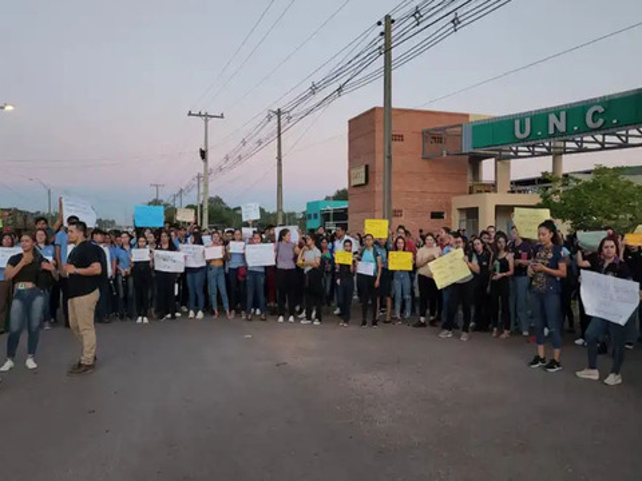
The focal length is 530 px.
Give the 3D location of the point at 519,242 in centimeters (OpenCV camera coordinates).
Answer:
(355, 4, 945)

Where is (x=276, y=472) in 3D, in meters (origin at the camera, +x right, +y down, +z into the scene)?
(-0.35, 1.80, 4.14)

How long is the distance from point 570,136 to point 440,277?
61.1ft

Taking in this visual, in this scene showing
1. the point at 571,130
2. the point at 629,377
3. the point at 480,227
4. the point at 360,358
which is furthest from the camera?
the point at 480,227

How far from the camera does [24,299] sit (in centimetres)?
723

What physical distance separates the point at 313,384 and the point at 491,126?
25.8 metres

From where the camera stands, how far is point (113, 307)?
11.7m

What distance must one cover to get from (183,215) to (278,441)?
41.7 meters

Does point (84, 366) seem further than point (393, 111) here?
No

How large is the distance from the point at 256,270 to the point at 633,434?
7.86m

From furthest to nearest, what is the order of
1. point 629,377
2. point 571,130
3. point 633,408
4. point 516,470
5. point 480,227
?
point 480,227
point 571,130
point 629,377
point 633,408
point 516,470

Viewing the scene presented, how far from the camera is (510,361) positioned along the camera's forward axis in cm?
755

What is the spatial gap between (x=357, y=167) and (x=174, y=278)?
23.7 m

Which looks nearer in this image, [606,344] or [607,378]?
[607,378]

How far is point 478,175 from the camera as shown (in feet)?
115

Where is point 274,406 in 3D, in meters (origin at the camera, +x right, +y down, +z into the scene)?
(-0.49, 1.76, 5.65)

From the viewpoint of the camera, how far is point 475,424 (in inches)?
201

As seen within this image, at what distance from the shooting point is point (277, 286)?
11.3 m

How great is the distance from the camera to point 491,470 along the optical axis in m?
4.13

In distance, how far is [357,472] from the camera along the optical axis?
4.14 m

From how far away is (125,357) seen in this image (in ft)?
26.0

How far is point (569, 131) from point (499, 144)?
14.7 ft
